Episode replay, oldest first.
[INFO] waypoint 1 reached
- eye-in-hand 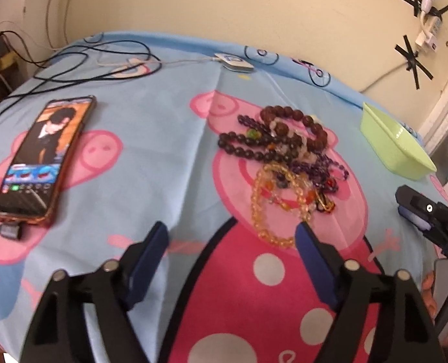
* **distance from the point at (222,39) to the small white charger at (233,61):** 9.9 centimeters
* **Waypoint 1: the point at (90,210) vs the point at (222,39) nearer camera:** the point at (90,210)
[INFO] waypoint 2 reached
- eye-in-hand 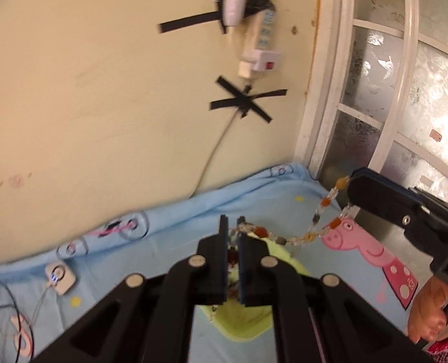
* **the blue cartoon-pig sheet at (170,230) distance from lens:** 42.2 centimeters
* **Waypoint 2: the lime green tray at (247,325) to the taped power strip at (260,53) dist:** 46.2 centimeters
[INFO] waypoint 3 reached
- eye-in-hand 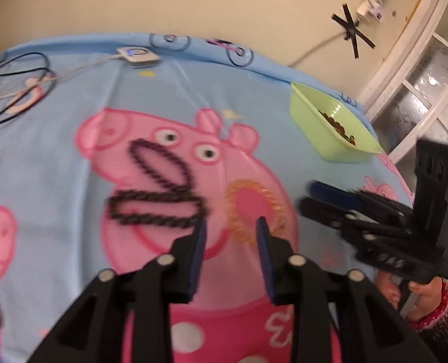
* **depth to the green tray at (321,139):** 26.8 centimeters
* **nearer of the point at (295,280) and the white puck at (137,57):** the point at (295,280)
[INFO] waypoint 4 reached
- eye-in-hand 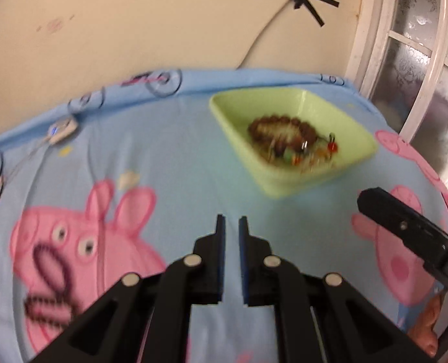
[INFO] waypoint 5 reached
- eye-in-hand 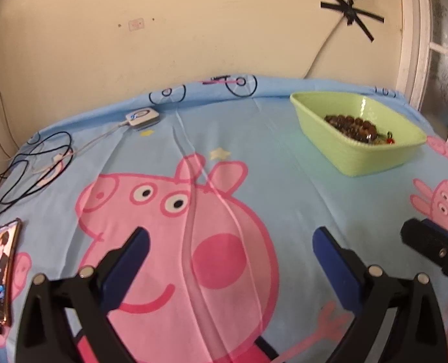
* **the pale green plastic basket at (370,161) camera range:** 16.8 centimeters
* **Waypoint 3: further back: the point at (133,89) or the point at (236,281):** the point at (133,89)
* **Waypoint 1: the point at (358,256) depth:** 13.8 centimeters
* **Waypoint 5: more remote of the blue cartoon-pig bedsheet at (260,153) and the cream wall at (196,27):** the cream wall
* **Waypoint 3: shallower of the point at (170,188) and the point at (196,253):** the point at (196,253)
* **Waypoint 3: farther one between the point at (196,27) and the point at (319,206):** the point at (196,27)
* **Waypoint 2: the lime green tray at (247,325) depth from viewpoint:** 26.0 centimeters
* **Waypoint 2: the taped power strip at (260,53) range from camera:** 29.3 centimeters
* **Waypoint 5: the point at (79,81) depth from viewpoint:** 33.9 centimeters
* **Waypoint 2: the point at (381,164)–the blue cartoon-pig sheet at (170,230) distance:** 55.0 centimeters
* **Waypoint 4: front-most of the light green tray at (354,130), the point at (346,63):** the light green tray at (354,130)
